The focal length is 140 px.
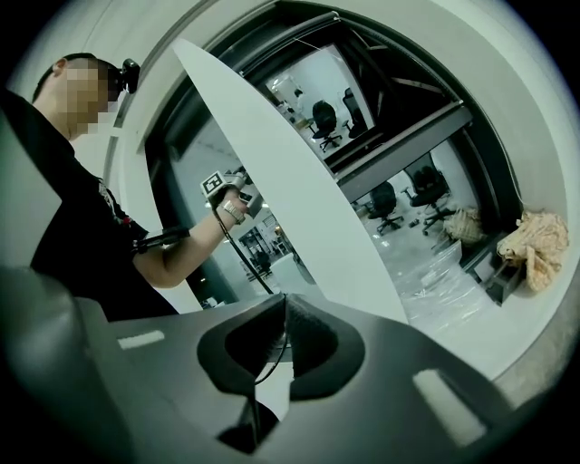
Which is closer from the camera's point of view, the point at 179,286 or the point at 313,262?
the point at 313,262

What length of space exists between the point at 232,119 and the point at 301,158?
149 millimetres

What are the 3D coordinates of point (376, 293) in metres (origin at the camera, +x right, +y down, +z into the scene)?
(0.114, 0.086, 0.151)

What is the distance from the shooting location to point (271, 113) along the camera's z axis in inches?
6.45

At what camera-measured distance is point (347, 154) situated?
98.5 cm

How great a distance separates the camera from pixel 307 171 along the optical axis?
0.527 ft

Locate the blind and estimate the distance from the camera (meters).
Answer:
(298,190), 0.168 meters

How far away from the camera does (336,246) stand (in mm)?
162

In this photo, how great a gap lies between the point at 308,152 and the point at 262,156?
66mm

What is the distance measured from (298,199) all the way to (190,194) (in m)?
1.170

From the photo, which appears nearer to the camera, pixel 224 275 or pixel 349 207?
pixel 349 207

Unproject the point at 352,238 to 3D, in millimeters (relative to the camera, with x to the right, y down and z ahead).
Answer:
(75, 14, 154)

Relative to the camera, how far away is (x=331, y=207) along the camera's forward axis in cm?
15.8

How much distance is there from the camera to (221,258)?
3.080 feet

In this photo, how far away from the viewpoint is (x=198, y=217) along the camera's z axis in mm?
950

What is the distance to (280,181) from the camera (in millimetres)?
175

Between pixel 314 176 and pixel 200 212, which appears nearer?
pixel 314 176

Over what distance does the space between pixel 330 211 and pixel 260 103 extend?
0.197 m
